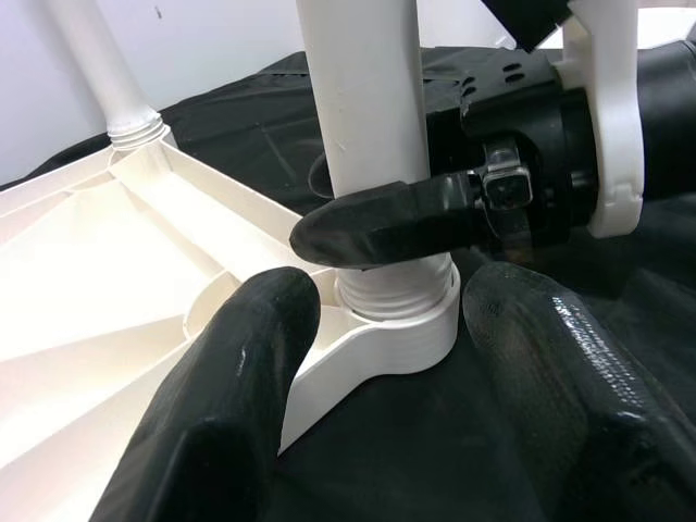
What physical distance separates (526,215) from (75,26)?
0.368 meters

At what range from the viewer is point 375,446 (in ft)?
0.558

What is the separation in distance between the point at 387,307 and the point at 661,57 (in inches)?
4.56

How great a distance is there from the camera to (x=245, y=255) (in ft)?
0.814

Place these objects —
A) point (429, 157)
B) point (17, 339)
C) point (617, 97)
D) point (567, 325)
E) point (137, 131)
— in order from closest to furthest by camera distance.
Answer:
point (567, 325) → point (617, 97) → point (429, 157) → point (17, 339) → point (137, 131)

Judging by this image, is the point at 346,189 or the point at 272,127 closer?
the point at 346,189

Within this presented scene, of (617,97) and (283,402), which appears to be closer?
(283,402)

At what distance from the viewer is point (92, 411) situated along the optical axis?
15.5 cm

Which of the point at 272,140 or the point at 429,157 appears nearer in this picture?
the point at 429,157

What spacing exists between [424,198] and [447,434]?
0.092 metres

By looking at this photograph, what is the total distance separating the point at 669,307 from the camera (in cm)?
18.9

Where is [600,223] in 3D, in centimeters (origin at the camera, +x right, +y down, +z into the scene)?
(7.4, -1.1, 13.0)

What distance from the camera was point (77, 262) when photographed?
0.298 m

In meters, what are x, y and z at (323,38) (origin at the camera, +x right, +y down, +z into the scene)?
(-0.008, -0.066, 0.131)

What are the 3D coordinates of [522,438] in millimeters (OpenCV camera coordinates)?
(28, 29, 72)

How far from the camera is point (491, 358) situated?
0.286 ft

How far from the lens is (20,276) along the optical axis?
28.5cm

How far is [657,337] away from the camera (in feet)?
0.590

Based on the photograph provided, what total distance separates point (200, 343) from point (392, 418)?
0.405 feet

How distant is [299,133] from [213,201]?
130 millimetres

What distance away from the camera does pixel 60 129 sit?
0.470 metres

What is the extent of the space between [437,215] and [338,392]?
8.9 cm

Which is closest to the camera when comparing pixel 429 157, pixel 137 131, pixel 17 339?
pixel 429 157
